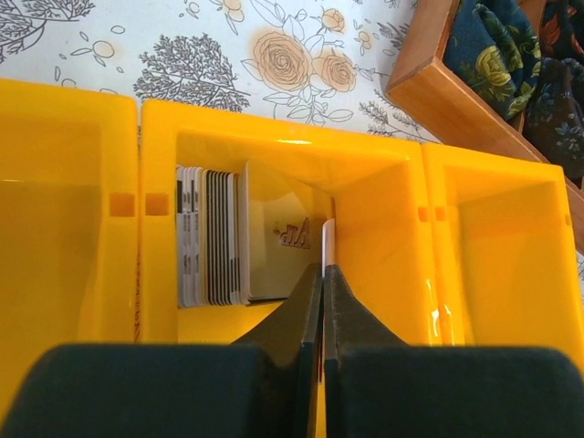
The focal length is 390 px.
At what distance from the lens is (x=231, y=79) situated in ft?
0.752

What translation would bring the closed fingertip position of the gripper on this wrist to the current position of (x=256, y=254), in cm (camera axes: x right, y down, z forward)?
(-2.6, -0.7, 0.5)

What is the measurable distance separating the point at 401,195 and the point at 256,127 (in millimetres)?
75

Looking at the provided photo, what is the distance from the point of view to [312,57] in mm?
258

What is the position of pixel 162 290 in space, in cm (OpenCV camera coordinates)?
(-3.8, 2.1, 12.0)

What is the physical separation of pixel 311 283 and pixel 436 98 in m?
0.198

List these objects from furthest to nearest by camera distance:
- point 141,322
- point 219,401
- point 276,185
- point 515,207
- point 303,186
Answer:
point 515,207 → point 303,186 → point 276,185 → point 141,322 → point 219,401

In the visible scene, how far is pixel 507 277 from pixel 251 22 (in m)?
0.234

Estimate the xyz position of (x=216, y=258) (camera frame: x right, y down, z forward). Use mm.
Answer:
(-28, 15, 154)

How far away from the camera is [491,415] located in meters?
0.028

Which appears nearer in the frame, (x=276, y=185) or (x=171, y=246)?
(x=171, y=246)

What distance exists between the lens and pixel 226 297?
5.99 inches

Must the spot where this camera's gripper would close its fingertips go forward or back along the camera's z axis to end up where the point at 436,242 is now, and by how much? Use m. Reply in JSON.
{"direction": "forward", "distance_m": 0.023}

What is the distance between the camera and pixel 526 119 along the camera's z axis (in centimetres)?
27.1

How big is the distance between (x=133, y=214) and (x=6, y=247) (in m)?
0.086

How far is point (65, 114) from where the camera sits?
11.8 centimetres

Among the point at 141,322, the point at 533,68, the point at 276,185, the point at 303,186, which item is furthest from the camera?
the point at 533,68

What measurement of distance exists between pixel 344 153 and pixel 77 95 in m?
0.094

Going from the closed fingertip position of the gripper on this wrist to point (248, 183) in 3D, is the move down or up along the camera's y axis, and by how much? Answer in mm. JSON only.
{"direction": "up", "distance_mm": 34}

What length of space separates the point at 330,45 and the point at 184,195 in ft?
0.561

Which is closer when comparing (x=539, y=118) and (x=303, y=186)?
(x=303, y=186)

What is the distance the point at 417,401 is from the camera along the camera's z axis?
0.097 feet

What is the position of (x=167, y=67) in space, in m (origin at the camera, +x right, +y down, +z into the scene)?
(-0.065, -0.080, 0.214)

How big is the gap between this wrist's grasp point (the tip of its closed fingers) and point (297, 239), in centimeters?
3.2

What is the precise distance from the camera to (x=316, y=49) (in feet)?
0.852

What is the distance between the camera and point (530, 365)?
30 millimetres
